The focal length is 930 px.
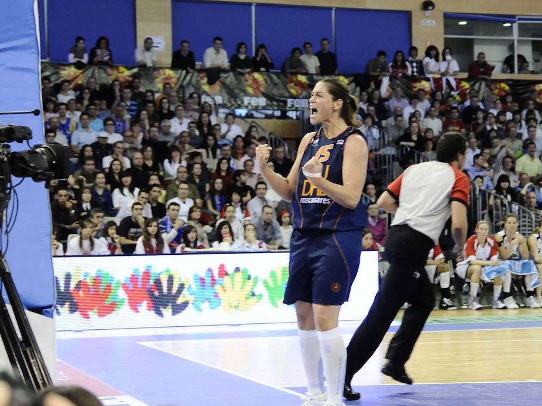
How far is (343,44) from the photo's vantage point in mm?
22698

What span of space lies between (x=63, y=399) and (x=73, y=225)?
39.6 feet

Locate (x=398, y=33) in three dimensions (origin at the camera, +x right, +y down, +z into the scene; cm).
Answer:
(320, -425, 2300)

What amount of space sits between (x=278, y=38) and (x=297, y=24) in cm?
59

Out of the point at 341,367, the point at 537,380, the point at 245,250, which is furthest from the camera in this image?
the point at 245,250

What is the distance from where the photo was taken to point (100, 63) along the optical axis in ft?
57.9

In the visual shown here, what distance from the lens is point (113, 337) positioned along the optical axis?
35.4 feet

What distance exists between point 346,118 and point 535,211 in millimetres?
11610

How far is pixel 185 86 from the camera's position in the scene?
18314mm

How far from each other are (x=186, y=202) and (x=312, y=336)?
350 inches

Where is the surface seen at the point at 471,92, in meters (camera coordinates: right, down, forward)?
(4.53, -2.50, 20.74)

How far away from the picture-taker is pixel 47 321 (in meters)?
5.98

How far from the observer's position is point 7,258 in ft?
19.5

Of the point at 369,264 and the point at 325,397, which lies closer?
the point at 325,397

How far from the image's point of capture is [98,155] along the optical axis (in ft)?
50.0

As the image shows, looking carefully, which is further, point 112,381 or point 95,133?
point 95,133

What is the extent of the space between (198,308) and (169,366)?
4.04 metres

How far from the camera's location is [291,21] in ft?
72.5

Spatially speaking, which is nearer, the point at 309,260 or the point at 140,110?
the point at 309,260

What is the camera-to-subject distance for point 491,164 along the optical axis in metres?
18.5

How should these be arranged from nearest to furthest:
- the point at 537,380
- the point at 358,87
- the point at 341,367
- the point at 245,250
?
the point at 341,367 < the point at 537,380 < the point at 245,250 < the point at 358,87

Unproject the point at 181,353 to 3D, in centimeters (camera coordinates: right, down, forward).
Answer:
(-87, 146, 908)

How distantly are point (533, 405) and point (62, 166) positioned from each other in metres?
3.21
